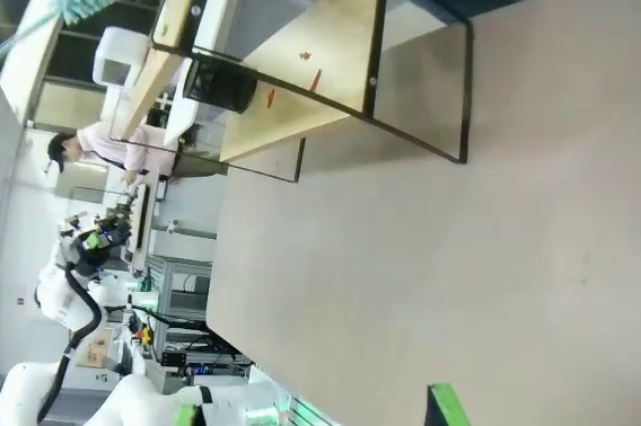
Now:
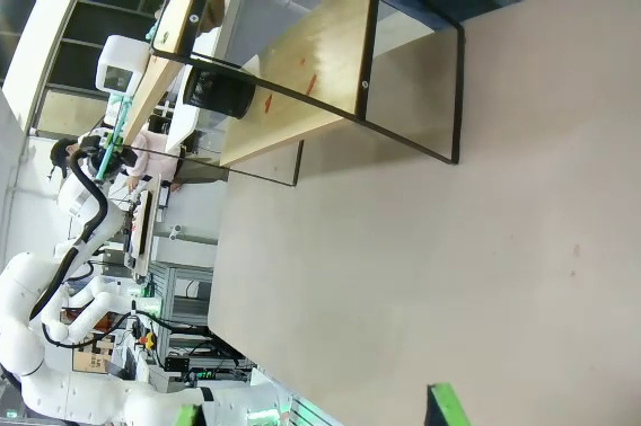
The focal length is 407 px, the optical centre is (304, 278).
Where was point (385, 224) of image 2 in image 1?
[389, 224]
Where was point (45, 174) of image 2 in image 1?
[42, 168]
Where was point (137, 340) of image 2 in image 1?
[133, 335]
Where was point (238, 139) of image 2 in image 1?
[238, 134]
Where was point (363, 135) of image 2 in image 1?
[369, 132]
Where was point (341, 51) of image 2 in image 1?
[347, 46]
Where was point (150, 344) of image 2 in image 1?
[147, 339]
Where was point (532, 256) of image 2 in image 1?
[541, 261]
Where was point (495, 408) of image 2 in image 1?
[501, 415]
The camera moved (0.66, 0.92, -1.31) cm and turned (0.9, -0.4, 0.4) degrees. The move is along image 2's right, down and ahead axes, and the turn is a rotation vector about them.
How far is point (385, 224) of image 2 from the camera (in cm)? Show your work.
In image 1: (389, 224)
Lens distortion: small
With the camera's turn undone = (389, 224) rotated by (-0.9, 0.4, -0.4) degrees = (391, 230)
Parallax in x = 391 - 385 = 6 px, too small to triangulate
Depth by eye ≈ 56.0 cm
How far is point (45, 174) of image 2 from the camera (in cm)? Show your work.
In image 1: (42, 168)
Lens distortion: too large to triangulate
Depth by eye ≈ 412.4 cm
